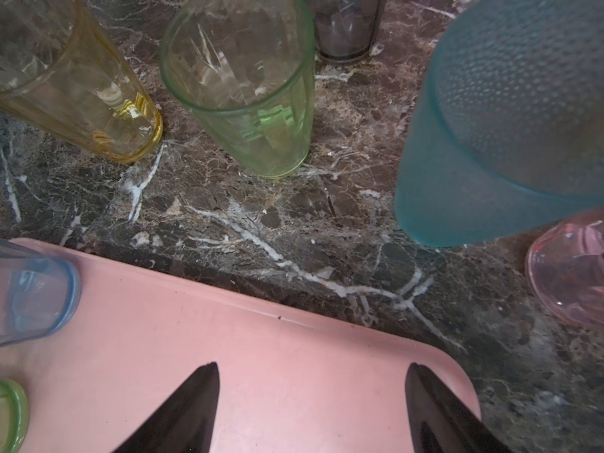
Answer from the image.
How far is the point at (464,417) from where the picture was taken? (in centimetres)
6 centimetres.
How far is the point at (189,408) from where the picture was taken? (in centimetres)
7 centimetres.
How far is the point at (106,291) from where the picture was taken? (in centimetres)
21 centimetres.
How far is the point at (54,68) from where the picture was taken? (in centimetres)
15 centimetres.
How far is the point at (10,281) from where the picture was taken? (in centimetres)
16 centimetres.
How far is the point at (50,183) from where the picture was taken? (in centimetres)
25 centimetres.
